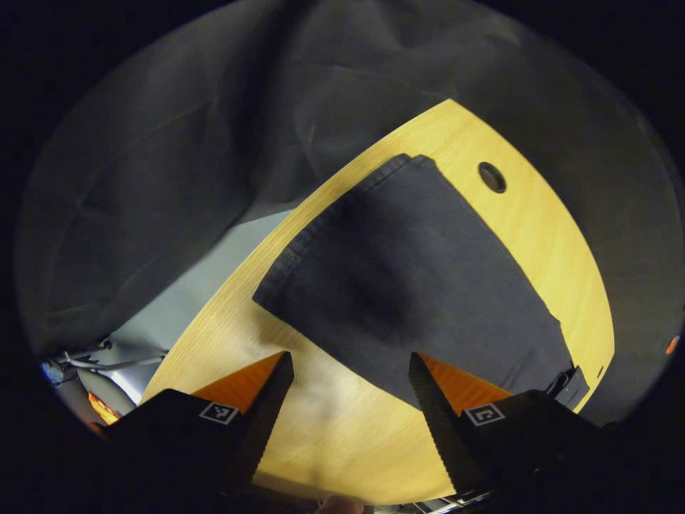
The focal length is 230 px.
Operator: Can you tell how far pixel (x=482, y=402) is from the camera?
Robot: About 0.066 meters
Operator: Please report the distance between the lens and pixel (x=509, y=401).
Robot: About 0.057 meters
Operator: What is the distance between the camera and pixel (x=370, y=203)?
Robot: About 0.214 meters
Operator: For this image, determine the depth of pixel (x=403, y=152).
Robot: About 0.234 meters
